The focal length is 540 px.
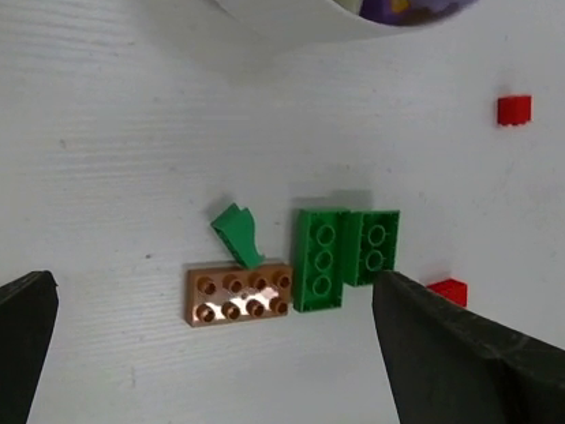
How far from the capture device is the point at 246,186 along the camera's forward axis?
30.6cm

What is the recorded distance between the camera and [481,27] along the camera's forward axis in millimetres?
381

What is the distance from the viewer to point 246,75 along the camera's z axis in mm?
294

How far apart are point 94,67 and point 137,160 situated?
5.0 centimetres

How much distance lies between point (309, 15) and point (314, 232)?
0.143m

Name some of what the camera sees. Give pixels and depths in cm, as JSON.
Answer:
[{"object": "orange-brown brick", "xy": [238, 295], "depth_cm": 30.4}]

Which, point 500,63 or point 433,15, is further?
point 500,63

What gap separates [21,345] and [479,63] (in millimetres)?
358

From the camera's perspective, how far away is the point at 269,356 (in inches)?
13.18

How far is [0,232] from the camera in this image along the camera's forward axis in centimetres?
24.0

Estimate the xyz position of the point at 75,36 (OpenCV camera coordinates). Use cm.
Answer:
(-9.7, -8.3, 24.4)

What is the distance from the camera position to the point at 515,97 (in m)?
0.396

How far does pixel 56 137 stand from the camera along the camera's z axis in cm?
24.7

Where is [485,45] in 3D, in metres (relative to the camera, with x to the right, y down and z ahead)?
(0.140, -0.115, 0.386)

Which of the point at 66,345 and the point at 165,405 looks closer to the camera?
the point at 66,345

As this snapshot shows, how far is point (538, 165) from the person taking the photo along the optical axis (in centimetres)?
44.0

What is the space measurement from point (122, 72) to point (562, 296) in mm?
425

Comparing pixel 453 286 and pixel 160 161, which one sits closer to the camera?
pixel 160 161
